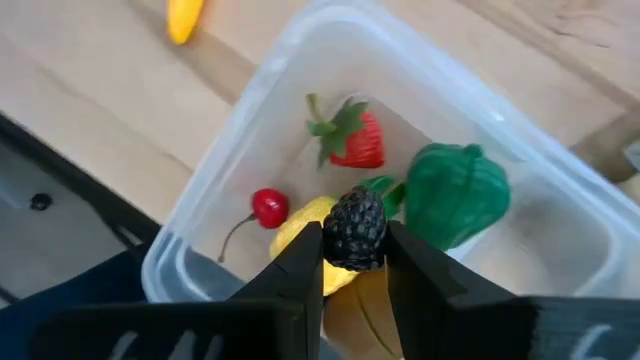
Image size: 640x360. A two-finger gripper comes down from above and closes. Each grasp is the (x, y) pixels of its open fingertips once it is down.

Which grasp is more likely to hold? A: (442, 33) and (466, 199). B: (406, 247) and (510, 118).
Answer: B

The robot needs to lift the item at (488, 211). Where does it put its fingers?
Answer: [[412, 241], [496, 121]]

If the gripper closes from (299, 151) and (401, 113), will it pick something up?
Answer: Yes

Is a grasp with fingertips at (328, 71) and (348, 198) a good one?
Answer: No

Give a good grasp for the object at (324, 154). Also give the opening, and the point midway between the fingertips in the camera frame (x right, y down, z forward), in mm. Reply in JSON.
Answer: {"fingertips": [[309, 159], [395, 117]], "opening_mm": 53, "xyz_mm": [14, -23, 183]}

